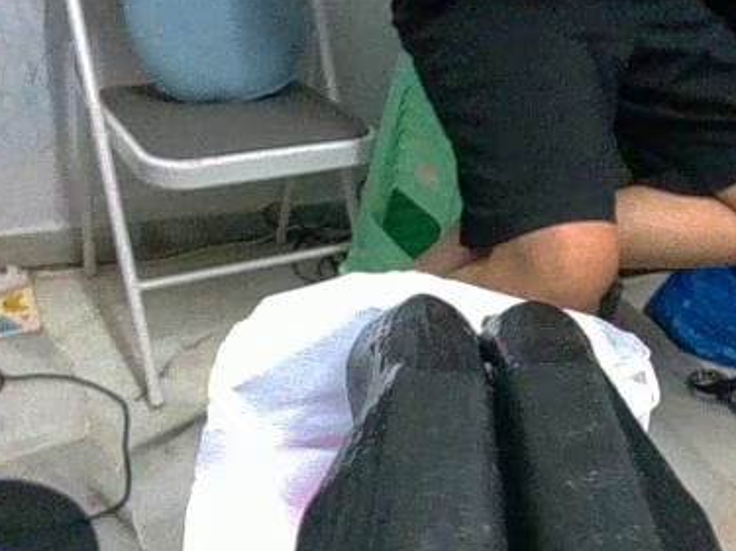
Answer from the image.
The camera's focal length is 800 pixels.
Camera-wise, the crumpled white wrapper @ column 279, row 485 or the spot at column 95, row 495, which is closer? crumpled white wrapper @ column 279, row 485
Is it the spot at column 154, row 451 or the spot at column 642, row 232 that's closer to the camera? spot at column 642, row 232
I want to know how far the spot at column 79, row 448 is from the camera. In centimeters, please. 111.5
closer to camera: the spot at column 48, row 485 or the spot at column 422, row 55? spot at column 422, row 55
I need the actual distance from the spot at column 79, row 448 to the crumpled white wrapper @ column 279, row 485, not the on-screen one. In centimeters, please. 109.9
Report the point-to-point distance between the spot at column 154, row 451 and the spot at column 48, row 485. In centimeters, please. 13.7
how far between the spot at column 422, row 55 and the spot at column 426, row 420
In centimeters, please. 87.1
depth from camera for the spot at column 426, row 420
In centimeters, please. 6.5
